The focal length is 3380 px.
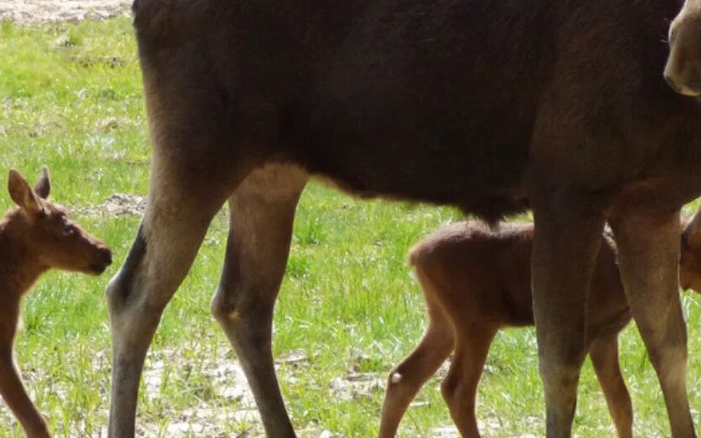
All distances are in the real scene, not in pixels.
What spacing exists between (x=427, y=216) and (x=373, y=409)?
1106 centimetres

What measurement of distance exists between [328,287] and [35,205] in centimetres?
904

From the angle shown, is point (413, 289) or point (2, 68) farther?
point (2, 68)

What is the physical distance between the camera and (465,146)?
13115mm

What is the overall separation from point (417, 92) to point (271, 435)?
176 cm

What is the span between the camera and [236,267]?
575 inches

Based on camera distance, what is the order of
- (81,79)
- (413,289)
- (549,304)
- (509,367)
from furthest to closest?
(81,79) > (413,289) > (509,367) > (549,304)

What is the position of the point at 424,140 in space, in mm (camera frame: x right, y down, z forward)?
(287, -304, 13132)

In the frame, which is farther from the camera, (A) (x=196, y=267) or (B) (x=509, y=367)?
(A) (x=196, y=267)

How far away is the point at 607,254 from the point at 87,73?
121 ft

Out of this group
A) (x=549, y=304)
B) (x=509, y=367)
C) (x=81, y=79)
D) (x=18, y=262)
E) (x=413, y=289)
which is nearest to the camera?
(x=549, y=304)

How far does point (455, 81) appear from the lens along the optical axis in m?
13.1

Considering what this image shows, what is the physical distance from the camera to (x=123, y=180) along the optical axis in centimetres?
3403

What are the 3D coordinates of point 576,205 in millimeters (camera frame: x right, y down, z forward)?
(834, -51, 12500)

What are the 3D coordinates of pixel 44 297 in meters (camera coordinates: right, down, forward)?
(-2.14, 0.56, 23.67)

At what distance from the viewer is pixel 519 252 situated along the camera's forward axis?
14.8 metres

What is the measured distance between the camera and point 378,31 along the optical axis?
1333 cm

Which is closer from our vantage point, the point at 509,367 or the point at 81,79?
the point at 509,367

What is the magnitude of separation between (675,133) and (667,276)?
4.74 feet

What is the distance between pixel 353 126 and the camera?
1335cm

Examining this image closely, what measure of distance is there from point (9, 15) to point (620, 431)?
171 ft

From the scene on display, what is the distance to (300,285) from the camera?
24549 millimetres

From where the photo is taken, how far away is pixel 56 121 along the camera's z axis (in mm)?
43313
